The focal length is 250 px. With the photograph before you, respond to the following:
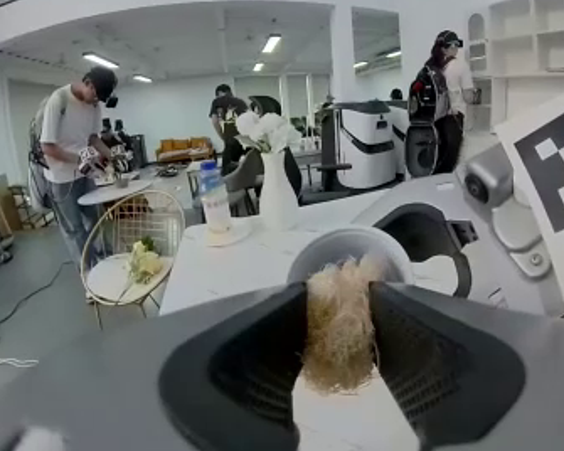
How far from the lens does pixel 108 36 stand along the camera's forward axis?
2.875 metres

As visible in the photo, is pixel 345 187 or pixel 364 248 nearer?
pixel 364 248

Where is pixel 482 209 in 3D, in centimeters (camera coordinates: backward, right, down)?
(-11.4, 10.9, -0.4)

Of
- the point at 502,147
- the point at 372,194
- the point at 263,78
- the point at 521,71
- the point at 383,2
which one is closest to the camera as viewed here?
the point at 502,147

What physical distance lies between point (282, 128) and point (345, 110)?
1.908 m

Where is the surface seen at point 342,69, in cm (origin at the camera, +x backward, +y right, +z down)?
(-267.5, 70.6, -191.5)

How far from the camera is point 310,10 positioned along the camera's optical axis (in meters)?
2.559

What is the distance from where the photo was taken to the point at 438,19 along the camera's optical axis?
5.829 ft

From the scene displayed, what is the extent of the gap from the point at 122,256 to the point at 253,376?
1257 millimetres

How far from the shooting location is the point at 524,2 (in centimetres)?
86.3

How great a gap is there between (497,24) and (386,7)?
1.765 m

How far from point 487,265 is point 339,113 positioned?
2383 mm

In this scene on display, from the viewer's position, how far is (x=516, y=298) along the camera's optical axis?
9.6 centimetres

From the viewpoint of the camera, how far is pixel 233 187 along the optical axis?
1774mm

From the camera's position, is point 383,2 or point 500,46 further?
point 383,2

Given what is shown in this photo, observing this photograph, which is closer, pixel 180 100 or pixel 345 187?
pixel 345 187

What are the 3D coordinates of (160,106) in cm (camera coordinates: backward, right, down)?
(-509.3, -278.0, -246.8)

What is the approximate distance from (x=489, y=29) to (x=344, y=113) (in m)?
1.535

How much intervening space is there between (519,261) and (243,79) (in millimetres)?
5897

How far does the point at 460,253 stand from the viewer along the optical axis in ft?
0.417

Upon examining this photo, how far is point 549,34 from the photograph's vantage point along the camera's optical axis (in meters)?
0.846

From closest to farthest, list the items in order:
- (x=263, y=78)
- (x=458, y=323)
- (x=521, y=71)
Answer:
(x=458, y=323) < (x=521, y=71) < (x=263, y=78)

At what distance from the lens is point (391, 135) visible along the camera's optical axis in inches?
85.58
